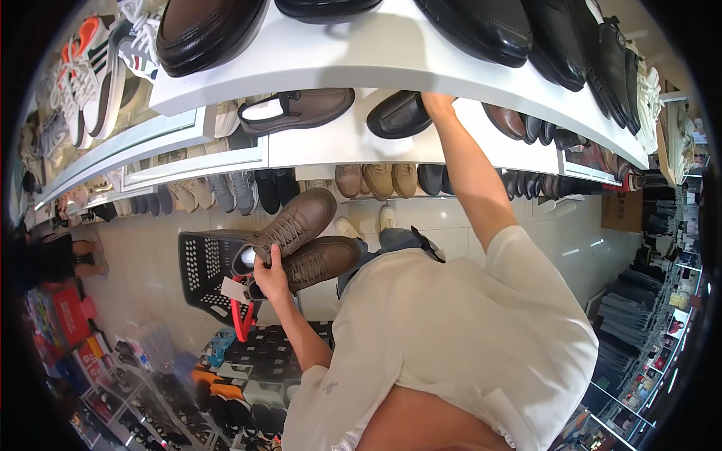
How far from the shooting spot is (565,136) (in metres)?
0.542

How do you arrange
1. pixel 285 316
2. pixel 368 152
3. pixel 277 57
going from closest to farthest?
1. pixel 277 57
2. pixel 285 316
3. pixel 368 152

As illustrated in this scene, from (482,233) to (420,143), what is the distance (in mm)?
304

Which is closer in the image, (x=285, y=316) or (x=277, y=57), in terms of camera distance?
(x=277, y=57)

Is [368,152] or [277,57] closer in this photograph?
[277,57]

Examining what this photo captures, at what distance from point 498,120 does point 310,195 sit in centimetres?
56.0

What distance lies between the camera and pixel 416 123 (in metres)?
0.430

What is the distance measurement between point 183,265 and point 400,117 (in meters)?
1.084

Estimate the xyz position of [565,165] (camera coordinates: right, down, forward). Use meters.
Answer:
(0.772, -0.220, 0.610)

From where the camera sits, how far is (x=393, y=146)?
21.22 inches

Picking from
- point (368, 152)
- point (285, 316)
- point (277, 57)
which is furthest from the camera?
point (368, 152)

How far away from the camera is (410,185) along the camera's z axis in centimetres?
87.0

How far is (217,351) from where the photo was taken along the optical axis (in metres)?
1.030

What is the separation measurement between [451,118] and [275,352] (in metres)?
1.308

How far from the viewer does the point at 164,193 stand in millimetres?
883

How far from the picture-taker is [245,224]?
50.85 inches

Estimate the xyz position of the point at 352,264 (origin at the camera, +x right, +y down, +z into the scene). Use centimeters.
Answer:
(-2.5, 9.5, 52.8)

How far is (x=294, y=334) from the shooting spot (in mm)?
407

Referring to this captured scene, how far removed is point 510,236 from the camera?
26.2 centimetres

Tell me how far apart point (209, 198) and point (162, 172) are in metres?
0.404

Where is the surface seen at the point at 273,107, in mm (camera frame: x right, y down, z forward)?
(-192, -248, 427)

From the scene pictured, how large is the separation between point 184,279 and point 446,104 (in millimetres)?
1206
